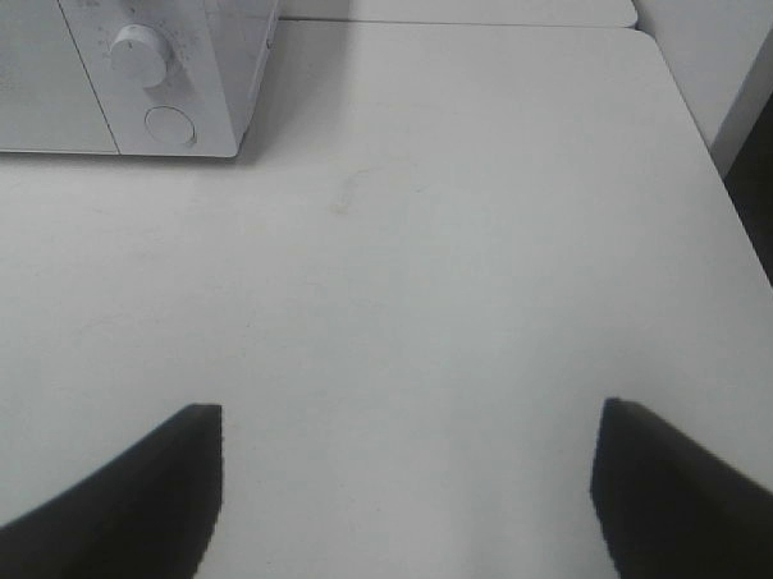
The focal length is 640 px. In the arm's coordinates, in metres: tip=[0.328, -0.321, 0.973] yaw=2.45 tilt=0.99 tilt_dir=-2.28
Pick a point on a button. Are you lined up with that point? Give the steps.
Button: at (169, 124)
Where the gripper would land, going straight down: below the picture
Gap right in the picture ≈ -0.167 m
Gap up in the picture ≈ 0.336 m
Picture right, in the arm's axes = (cos(yaw), sin(yaw)) = (cos(2.45), sin(2.45)) = (-0.770, 0.638)
Picture up, in the arm's axes = (-sin(yaw), cos(yaw)) = (-0.638, -0.770)
Move = gap right × picture right + gap up × picture up = -0.167 × (-0.770, 0.638) + 0.336 × (-0.638, -0.770) = (-0.086, -0.365) m
New position = tip + move = (0.328, -0.321) + (-0.086, -0.365) = (0.242, -0.686) m
Length of the move = √((-0.086)² + (-0.365)²) = 0.375 m
Lined up (within 0.02 m)? 0.375 ≥ 0.02, so no
